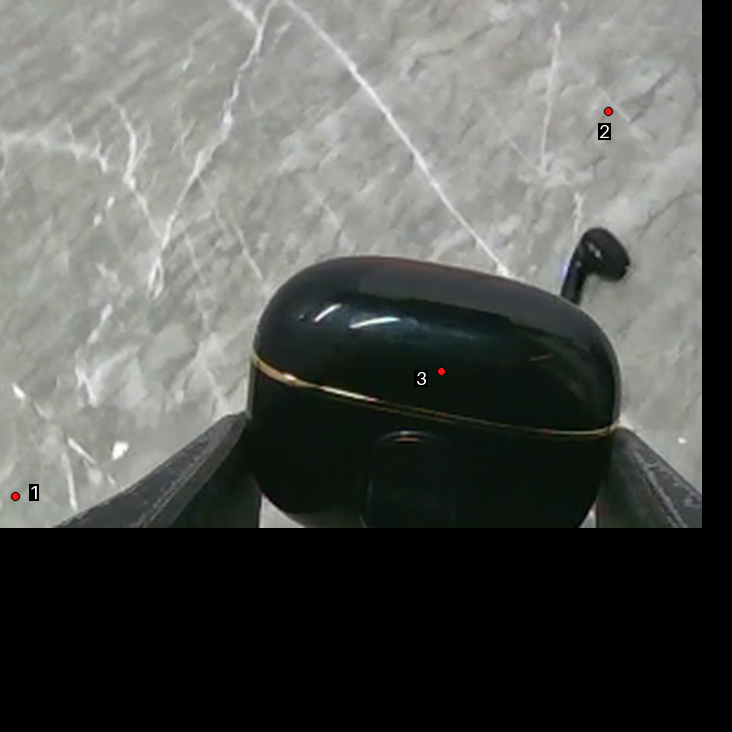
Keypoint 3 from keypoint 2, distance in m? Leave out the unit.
0.251
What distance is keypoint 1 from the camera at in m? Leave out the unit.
0.311
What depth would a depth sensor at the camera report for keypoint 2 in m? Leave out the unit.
0.347
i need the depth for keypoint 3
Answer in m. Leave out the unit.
0.123
